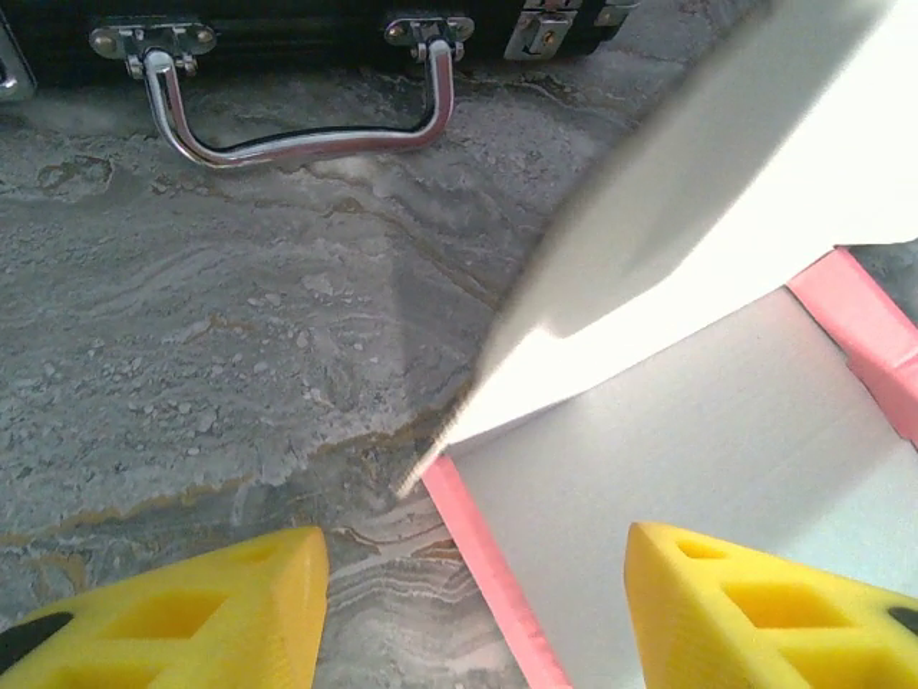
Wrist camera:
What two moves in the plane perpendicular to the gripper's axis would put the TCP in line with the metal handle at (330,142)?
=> 5.2 centimetres to the left; 5.0 centimetres up.
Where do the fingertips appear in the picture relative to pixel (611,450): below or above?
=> Below.
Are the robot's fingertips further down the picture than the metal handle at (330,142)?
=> Yes.
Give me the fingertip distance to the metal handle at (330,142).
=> About 16.2 centimetres.
